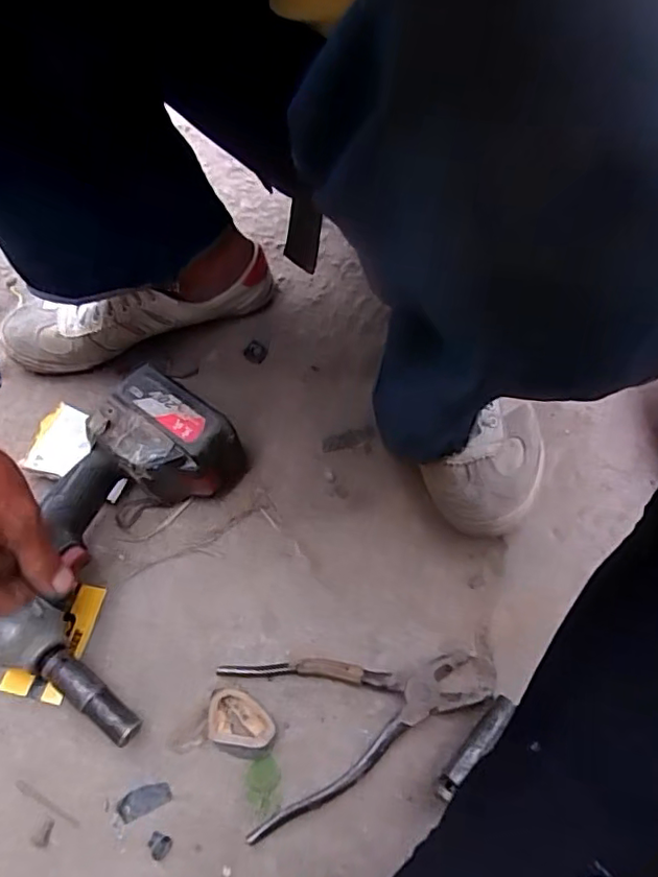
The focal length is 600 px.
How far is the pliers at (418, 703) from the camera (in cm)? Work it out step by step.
Edges: (247, 842), (490, 662)
Real size across the view ≈ 22.1 cm
Apparent size = sqrt((490 - 247)^2 + (842 - 662)^2) = 302 px
Depth = focal length * real size / apparent size = 600 * 22.1 / 302 = 43.9 cm
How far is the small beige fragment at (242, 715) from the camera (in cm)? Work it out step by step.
Edges: (207, 724), (275, 724)
Real size across the view ≈ 4.9 cm
Apparent size = 275 - 207 = 68 px
Depth = focal length * real size / apparent size = 600 * 4.9 / 68 = 43.2 cm
